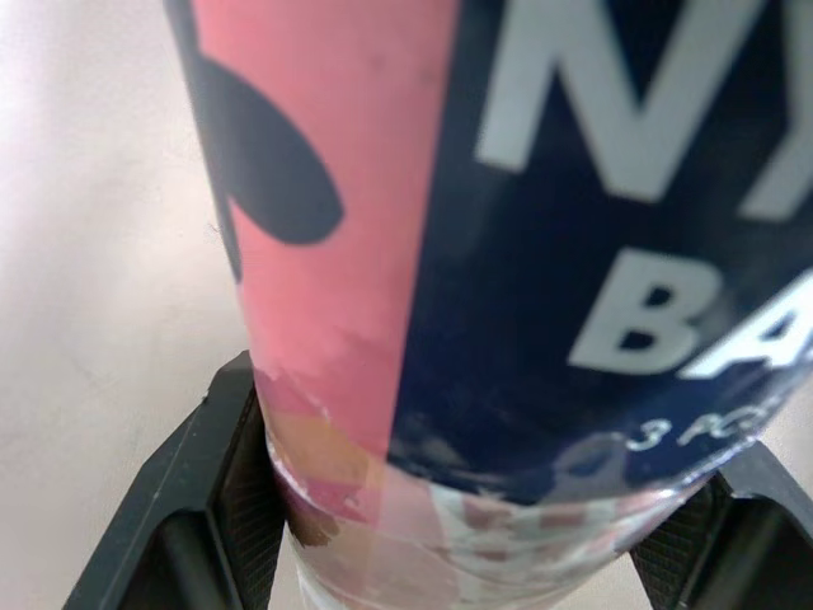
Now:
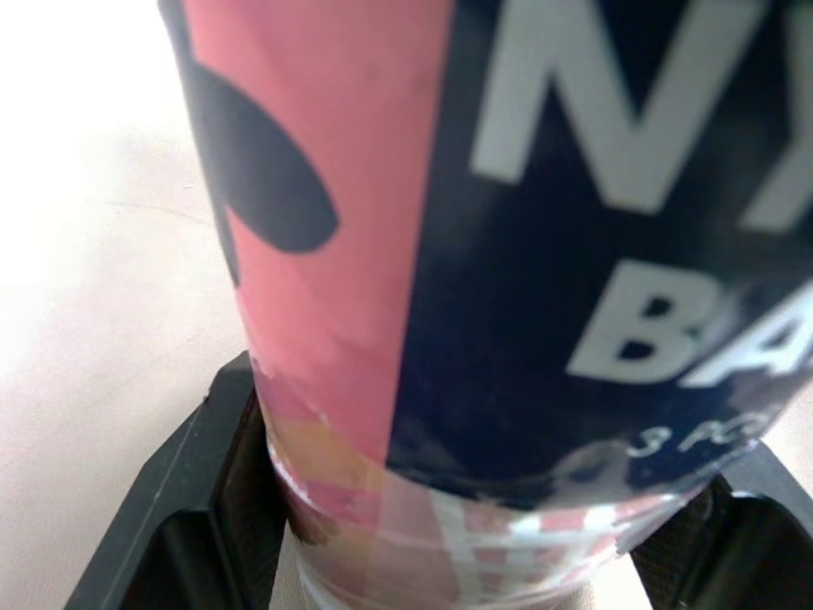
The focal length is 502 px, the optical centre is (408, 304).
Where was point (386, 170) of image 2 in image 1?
moved
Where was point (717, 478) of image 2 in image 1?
on the gripper
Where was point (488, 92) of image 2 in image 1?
moved
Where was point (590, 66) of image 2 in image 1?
moved
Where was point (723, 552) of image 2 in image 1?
on the gripper
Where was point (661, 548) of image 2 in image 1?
on the gripper
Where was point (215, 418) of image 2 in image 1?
on the gripper
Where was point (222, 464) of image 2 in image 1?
on the gripper
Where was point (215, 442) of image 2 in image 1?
on the gripper
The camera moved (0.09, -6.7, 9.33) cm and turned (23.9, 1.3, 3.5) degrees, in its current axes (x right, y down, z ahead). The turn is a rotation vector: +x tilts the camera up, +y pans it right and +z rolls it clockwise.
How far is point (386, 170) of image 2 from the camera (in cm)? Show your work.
In image 1: it moved, so can't triangulate
Depth ≈ 3.9 cm
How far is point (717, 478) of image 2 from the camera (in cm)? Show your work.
In image 1: it moves with the camera, so can't triangulate
Depth ≈ 6.0 cm
